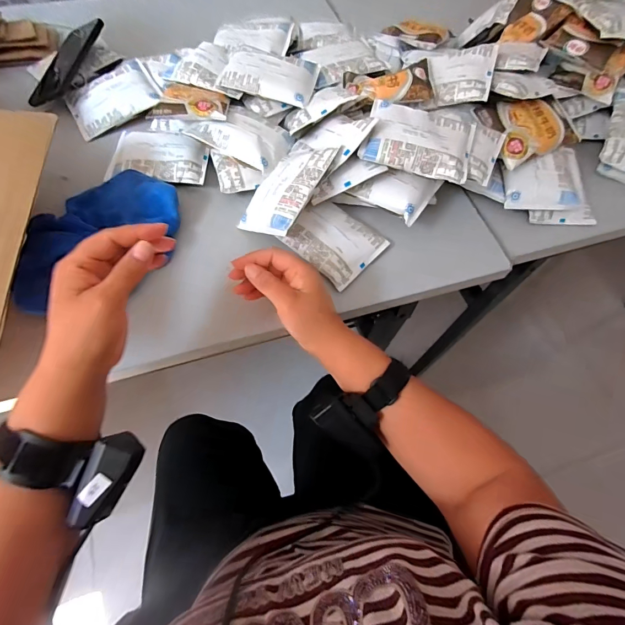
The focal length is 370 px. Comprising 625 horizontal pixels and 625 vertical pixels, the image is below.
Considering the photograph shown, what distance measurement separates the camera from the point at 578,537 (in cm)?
24.5

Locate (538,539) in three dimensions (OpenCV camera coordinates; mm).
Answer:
(150, 151, 247)

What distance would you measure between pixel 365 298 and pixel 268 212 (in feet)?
0.513

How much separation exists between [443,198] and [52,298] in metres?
0.483

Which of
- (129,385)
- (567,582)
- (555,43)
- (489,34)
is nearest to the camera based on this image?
(567,582)

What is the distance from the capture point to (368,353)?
35.8 centimetres

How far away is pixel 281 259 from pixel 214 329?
0.128m

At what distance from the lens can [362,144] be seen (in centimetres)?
45.2

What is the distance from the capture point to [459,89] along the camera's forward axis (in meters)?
0.493

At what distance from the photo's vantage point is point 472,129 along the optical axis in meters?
0.476

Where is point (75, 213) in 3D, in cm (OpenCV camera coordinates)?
(-28.0, -11.7, 43.9)

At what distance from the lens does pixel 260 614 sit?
10.20 inches

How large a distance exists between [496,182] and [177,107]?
444 millimetres

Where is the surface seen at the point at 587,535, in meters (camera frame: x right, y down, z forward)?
(0.182, 0.147, 0.246)

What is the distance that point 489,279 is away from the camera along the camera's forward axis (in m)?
0.491

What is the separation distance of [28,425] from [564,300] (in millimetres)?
2038

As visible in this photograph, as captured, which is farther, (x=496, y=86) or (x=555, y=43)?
(x=555, y=43)

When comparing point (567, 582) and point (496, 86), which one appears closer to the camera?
point (567, 582)

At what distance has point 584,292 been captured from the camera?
1.643 m

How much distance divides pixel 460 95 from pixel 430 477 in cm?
47.4

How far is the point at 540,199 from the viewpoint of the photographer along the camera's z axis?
1.658 feet

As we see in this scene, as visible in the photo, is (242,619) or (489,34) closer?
(242,619)

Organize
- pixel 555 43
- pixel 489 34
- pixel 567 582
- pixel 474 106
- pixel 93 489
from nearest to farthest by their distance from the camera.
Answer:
pixel 567 582
pixel 93 489
pixel 474 106
pixel 555 43
pixel 489 34
